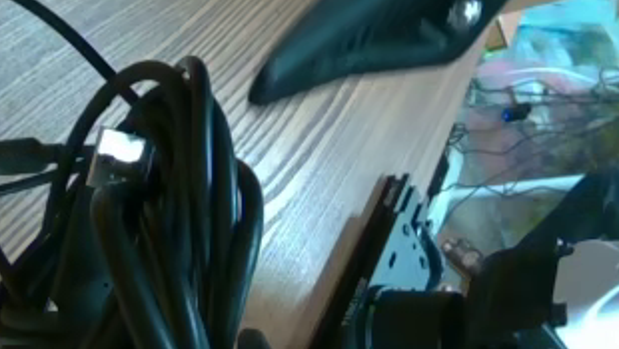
closer one? point [558, 254] / point [434, 54]
Answer: Point [434, 54]
Camera distance of point [496, 224] (centimeters)?
Answer: 250.3 cm
Next, the distance between point [348, 208] and point [264, 48]. Answer in centimeters.
Answer: 14.7 cm
Note to self: check how much farther point [264, 48] is from the camera than point [152, 282]. Answer in centimeters.
Answer: 35.6 cm
Would you say point [348, 208] is behind point [512, 220], depth-wise, from the camera's view?
Answer: No
